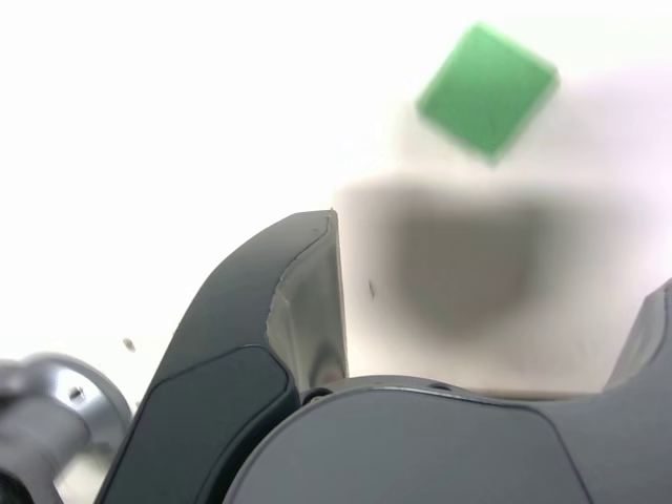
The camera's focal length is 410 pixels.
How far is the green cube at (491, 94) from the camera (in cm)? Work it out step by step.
Physical span ≈ 3.9 cm
Edges: (446, 62), (526, 118)
Span in pixels = √((526 − 446)² + (118 − 62)²) = 98 px
Distance from the camera = focal length × physical span / span in pixels = 410 × 3.9 / 98 = 16.3 cm
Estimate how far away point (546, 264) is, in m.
0.228
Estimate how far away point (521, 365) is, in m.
0.260
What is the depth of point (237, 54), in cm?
20.6
